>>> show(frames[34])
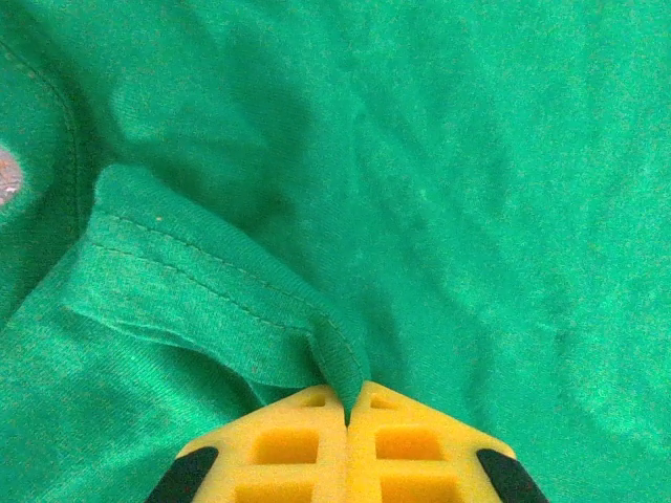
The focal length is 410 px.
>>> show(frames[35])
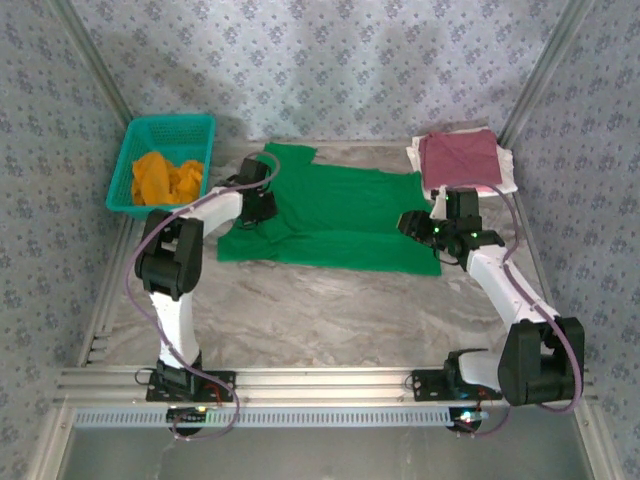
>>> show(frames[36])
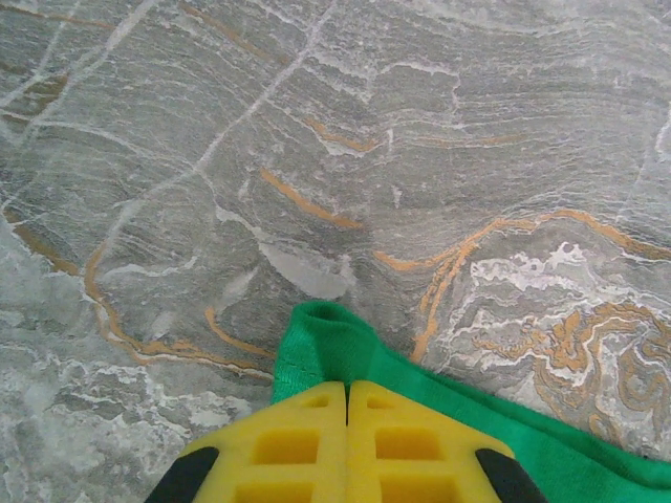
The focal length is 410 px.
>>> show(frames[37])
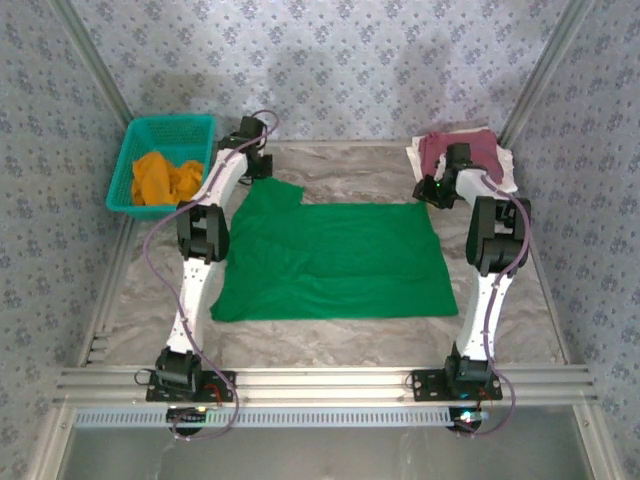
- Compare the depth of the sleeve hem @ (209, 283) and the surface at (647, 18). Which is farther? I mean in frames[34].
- the surface at (647, 18)
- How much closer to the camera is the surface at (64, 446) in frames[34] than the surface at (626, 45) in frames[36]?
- 0.8 inches
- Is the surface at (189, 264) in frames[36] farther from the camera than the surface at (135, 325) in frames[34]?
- yes
